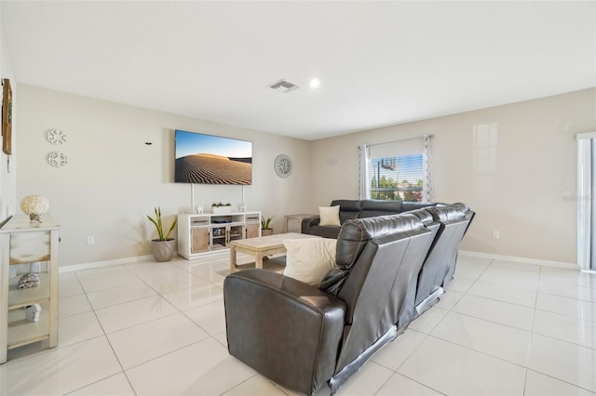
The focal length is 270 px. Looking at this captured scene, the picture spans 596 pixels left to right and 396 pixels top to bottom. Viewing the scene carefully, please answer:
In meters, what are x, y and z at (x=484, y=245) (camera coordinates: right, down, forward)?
(3.10, 0.80, 4.54)

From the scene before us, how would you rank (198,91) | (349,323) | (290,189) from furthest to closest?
(290,189), (198,91), (349,323)

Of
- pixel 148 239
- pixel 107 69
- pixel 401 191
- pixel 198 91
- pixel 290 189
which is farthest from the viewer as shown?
pixel 290 189

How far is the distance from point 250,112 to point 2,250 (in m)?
3.62

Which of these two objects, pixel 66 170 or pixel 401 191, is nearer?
pixel 66 170

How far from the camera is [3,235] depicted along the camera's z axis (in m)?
1.73

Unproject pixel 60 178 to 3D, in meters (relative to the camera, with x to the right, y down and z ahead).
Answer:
(-3.23, -0.26, 3.72)

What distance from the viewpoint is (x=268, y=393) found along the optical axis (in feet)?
4.89

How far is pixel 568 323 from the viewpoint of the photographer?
2.26 m

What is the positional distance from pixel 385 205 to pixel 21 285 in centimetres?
489

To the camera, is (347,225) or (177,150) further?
(177,150)

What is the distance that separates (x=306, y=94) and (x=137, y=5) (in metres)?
2.22

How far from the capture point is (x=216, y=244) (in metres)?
4.86

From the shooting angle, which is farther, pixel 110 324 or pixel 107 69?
pixel 107 69

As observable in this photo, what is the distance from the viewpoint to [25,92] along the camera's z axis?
349 centimetres

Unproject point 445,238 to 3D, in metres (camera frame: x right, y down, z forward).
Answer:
(1.26, 0.35, 2.34)

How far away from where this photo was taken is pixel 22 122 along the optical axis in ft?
11.4

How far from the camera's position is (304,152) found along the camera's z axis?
23.3 ft

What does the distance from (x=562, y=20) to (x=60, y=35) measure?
426cm

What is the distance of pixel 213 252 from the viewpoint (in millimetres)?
4750

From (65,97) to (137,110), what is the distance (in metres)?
0.87

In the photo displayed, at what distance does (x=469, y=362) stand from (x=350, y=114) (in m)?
3.98

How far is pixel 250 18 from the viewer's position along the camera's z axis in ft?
7.14
